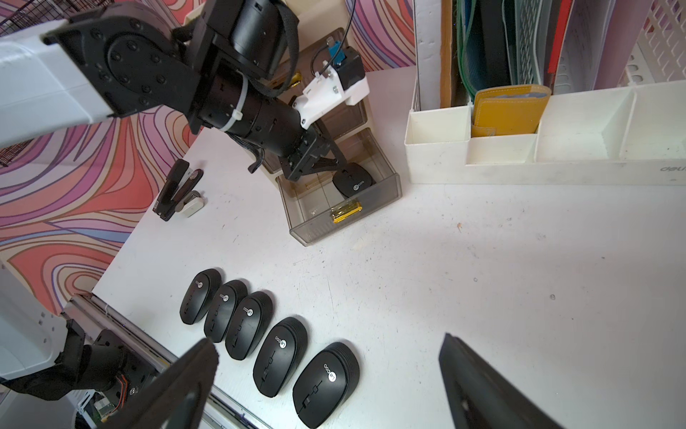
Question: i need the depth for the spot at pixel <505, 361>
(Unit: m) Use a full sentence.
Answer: The spot at pixel <505, 361> is at a depth of 0.273 m.

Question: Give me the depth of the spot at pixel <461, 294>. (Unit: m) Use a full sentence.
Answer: In this image, the depth of the spot at pixel <461, 294> is roughly 0.319 m.

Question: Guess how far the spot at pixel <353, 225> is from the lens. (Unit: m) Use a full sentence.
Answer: The estimated depth of the spot at pixel <353, 225> from the camera is 0.427 m.

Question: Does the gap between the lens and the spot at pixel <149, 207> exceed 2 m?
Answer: No

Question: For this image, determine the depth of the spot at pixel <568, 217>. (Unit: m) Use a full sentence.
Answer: The estimated depth of the spot at pixel <568, 217> from the camera is 0.319 m.

